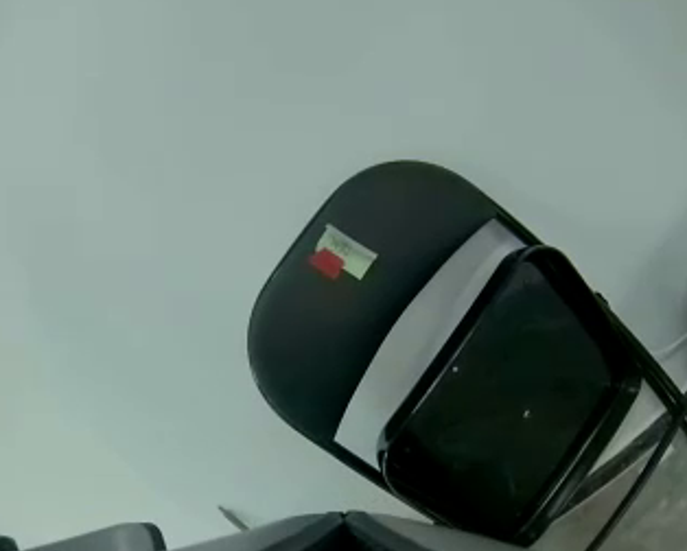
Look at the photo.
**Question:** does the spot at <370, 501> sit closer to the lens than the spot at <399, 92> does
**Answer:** No

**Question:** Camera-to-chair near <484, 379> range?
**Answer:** 0.446 m

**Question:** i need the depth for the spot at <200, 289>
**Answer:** 0.601 m

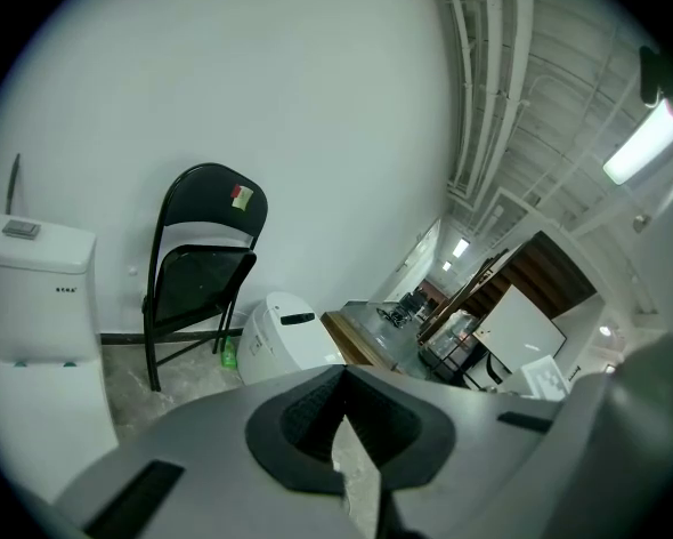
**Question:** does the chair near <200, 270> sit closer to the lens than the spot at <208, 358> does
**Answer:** Yes

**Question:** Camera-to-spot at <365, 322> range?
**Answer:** 2.408 m

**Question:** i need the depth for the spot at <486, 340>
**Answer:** 1.688 m

